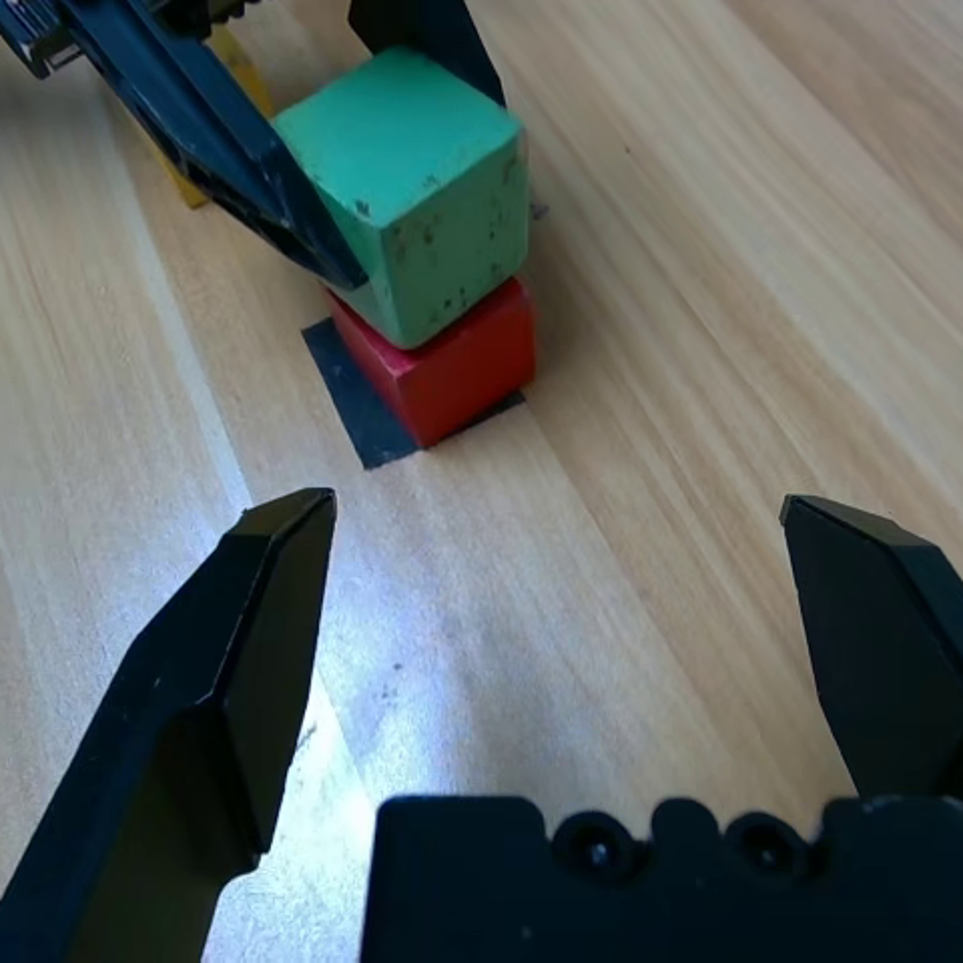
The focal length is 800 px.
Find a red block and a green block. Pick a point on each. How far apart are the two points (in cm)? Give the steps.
Red block: pixel (444, 382), depth ≈ 20.2 cm
Green block: pixel (412, 155), depth ≈ 16.2 cm
Offset across the image ≈ 4.2 cm
Depth offset = 20.2 − 16.2 = 4.0 cm
Distance = √(offset across the image² + depth offset²) = √(4.2² + 4.0²) = 5.8 cm
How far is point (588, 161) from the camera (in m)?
0.262
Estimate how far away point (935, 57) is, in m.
0.267
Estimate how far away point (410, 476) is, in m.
0.218
